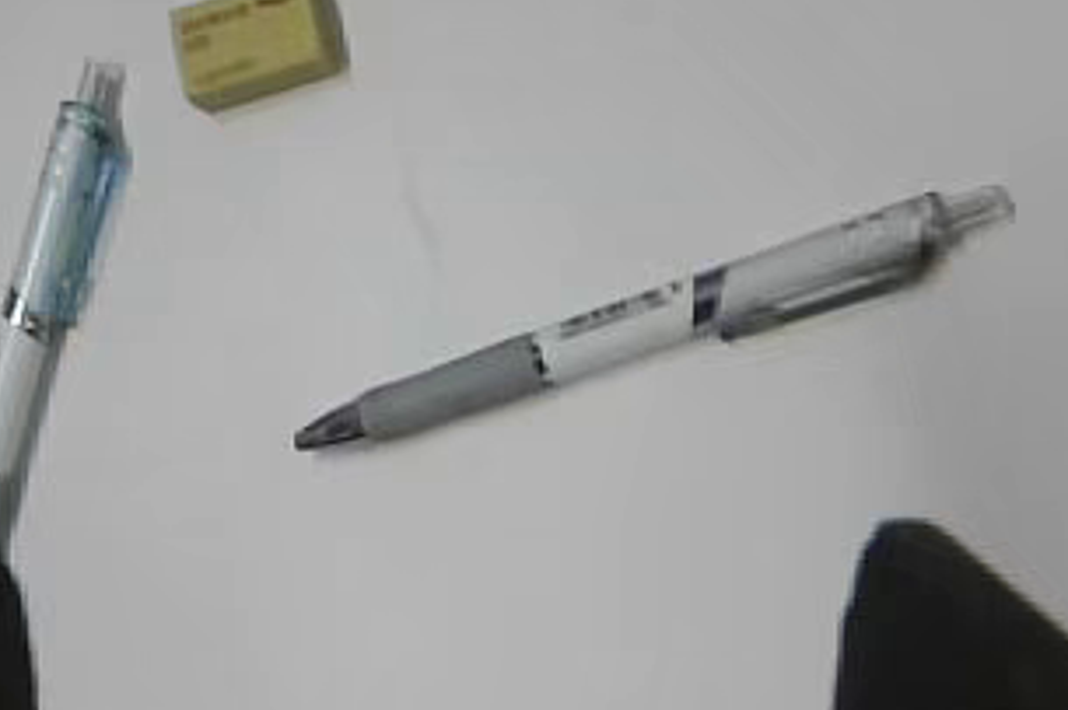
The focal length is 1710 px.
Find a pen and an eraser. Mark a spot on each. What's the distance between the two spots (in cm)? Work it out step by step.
Pen: pixel (849, 264), depth ≈ 32.7 cm
Eraser: pixel (257, 40), depth ≈ 36.1 cm
Gap across the image ≈ 12.6 cm
Depth gap = 36.1 - 32.7 = 3.4 cm
Straight-line distance = √(gap across the image² + depth gap²) = √(12.6² + 3.4²) = 13.1 cm
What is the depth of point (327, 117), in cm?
36.6
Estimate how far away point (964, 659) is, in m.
0.097
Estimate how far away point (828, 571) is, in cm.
32.5
